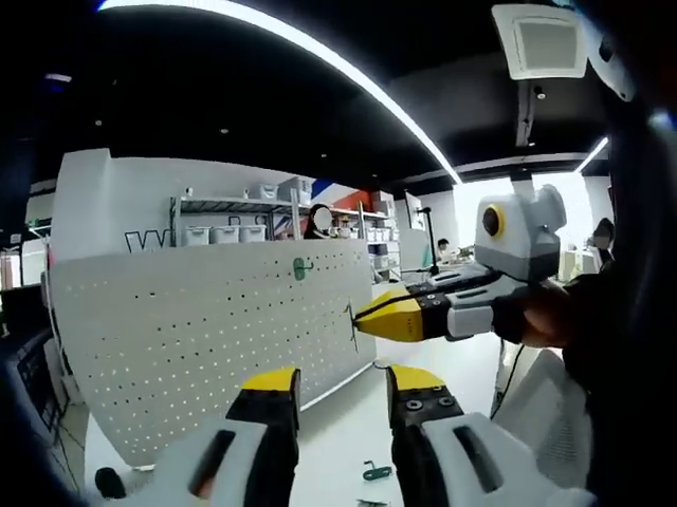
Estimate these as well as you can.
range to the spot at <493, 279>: 15.3 centimetres
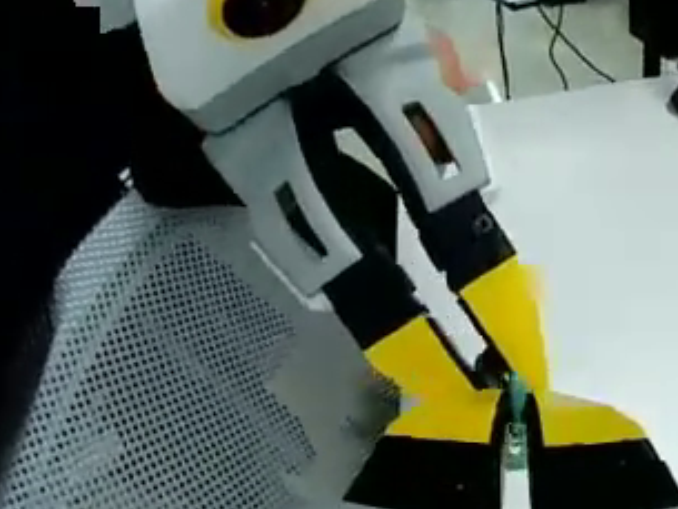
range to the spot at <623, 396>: 21.6 centimetres
